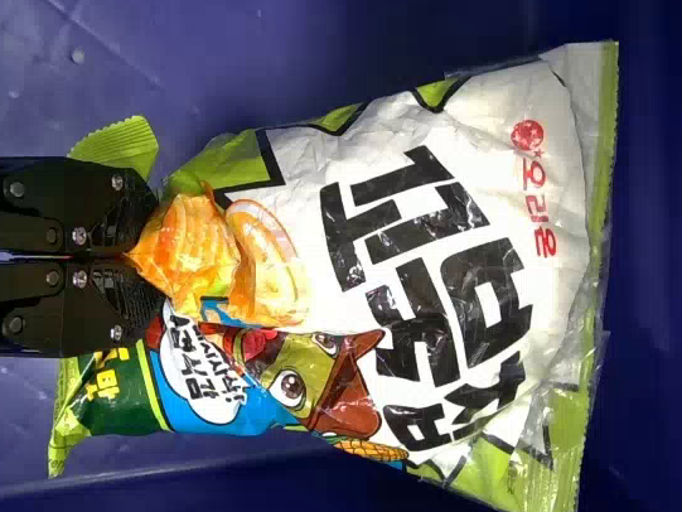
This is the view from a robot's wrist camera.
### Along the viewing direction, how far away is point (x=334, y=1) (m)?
around 0.244 m

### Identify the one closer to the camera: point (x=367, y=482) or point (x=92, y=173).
point (x=92, y=173)

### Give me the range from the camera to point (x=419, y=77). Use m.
around 0.252 m

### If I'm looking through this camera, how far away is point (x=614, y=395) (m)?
around 0.243 m

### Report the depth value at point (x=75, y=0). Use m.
around 0.236 m

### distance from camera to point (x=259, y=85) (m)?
around 0.248 m

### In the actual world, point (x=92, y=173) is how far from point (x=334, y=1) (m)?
around 0.177 m

